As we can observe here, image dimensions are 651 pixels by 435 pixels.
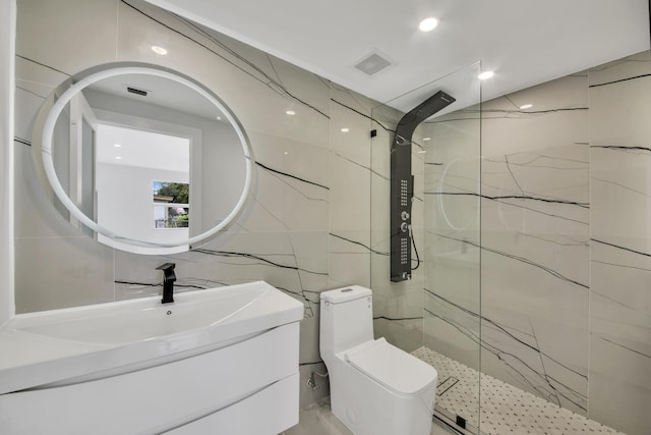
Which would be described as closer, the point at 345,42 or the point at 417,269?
the point at 345,42

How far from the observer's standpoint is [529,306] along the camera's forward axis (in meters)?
1.89

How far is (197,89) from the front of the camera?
1269 millimetres

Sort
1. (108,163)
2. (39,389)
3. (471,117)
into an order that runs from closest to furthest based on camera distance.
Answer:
(39,389), (108,163), (471,117)

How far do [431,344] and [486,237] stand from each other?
991 mm

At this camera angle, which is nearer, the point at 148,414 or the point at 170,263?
the point at 148,414

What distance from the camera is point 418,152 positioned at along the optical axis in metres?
2.01

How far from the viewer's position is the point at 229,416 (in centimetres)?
90

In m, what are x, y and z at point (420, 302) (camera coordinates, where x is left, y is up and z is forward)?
(-0.79, -0.70, 2.05)

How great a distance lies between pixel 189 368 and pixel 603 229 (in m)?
2.43

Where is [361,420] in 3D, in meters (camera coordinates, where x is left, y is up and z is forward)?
(-0.21, -1.18, 1.44)

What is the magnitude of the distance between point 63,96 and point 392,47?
1592 mm

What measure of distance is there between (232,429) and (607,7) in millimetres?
2424

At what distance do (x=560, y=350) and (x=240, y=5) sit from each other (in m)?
2.91

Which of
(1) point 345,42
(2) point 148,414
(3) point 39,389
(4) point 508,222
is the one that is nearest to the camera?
(3) point 39,389

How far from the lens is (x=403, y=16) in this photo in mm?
1214

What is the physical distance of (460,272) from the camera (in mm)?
1800

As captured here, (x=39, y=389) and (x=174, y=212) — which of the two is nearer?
(x=39, y=389)

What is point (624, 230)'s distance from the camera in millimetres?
1538

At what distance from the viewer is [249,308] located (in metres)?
1.09

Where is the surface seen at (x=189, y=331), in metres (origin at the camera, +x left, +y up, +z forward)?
(0.44, -0.37, 0.81)

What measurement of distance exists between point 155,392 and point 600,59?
111 inches

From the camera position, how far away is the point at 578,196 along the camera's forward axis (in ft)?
5.58
